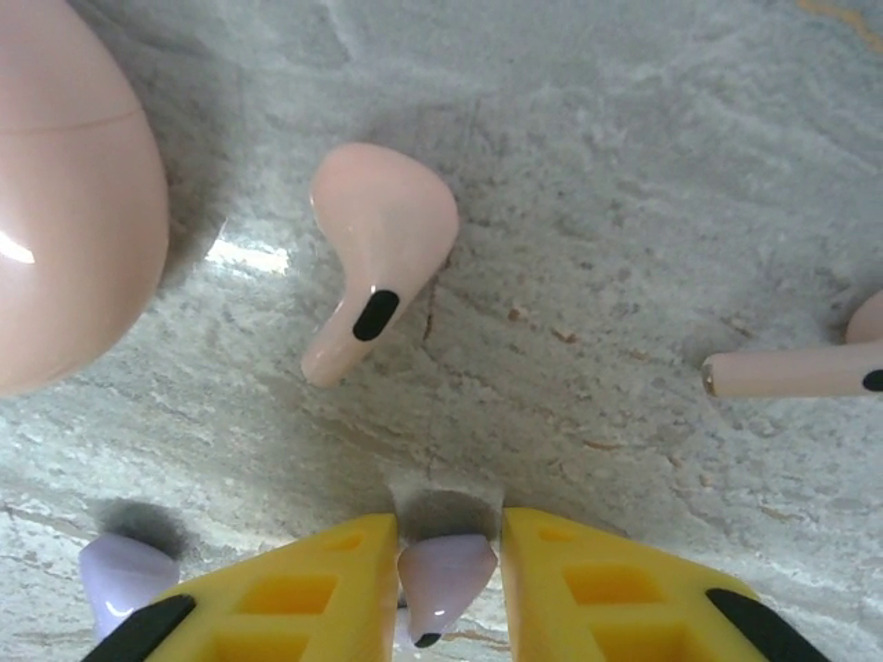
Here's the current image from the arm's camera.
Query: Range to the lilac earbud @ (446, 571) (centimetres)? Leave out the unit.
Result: 8.4
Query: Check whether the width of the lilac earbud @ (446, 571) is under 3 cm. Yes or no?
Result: yes
